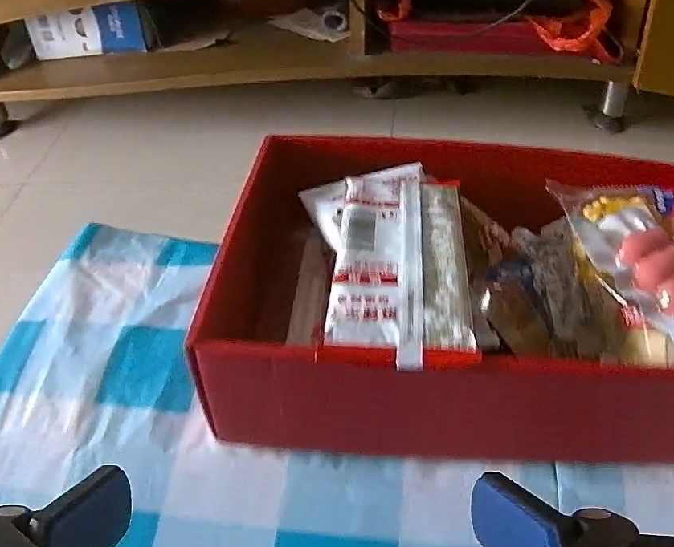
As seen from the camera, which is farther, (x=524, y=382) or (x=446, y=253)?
(x=446, y=253)

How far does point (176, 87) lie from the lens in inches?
33.61

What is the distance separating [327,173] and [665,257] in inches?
8.12

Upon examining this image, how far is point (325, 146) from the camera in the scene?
0.365m

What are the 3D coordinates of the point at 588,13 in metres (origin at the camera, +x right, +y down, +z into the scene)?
(0.358, -0.378, 0.748)

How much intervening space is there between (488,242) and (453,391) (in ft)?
0.333

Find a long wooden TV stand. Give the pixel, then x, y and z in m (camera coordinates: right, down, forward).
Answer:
[273, 65], at (-0.089, -0.307, 0.842)

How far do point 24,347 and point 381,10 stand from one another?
2.182 feet

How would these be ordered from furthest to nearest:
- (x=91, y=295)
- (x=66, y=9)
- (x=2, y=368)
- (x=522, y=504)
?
(x=66, y=9), (x=91, y=295), (x=2, y=368), (x=522, y=504)

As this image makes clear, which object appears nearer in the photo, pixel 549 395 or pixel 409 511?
pixel 549 395

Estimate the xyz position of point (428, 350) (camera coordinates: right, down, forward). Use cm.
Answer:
(3.5, 2.9, 22.4)

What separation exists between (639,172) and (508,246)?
5.09 inches

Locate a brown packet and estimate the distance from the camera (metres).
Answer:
(538, 297), 0.270 metres

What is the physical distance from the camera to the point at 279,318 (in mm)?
320

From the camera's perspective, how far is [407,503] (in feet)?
0.834

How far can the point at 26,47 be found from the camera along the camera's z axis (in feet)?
3.064

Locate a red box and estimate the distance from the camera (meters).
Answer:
(499,413), 0.237 meters

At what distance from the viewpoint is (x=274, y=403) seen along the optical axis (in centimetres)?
24.7

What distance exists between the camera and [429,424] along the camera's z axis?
247 mm

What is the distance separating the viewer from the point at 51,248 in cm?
78.3
